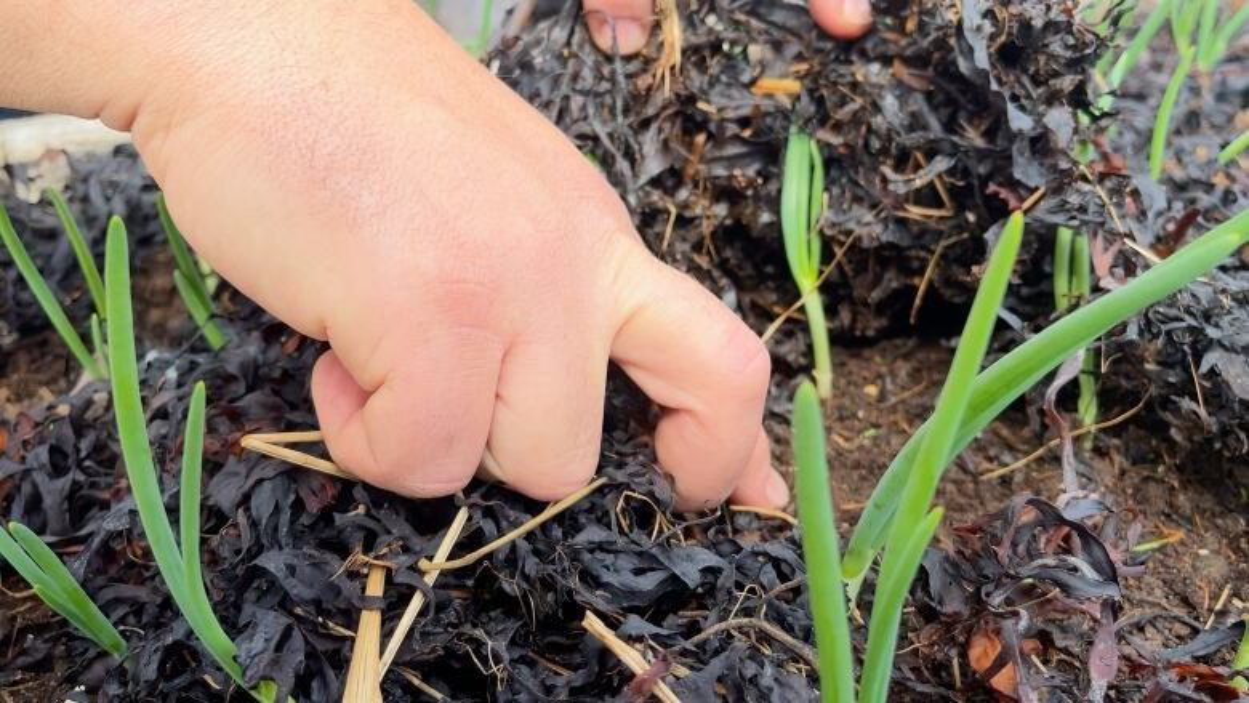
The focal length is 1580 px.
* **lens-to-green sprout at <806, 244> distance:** 59 centimeters.
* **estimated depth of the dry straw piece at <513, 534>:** 46 centimeters.
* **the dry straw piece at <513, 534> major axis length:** 6 centimeters.
